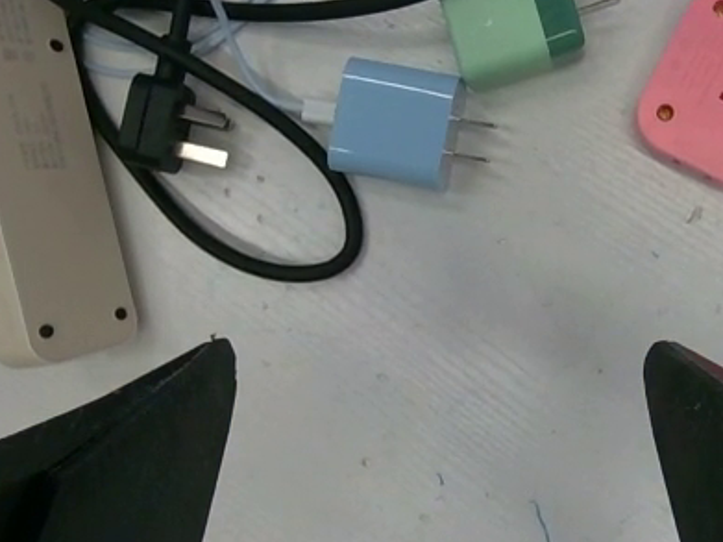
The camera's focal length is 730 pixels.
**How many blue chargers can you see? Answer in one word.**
One

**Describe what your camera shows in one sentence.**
Between two dark gripper fingers is a pale surface with a blue charger, a green charger, a black plug and cable, a beige power strip and part of a pink object.

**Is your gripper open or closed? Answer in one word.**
Open

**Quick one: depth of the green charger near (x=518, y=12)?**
The depth is 0.244 m.

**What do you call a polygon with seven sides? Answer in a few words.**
A heptagon

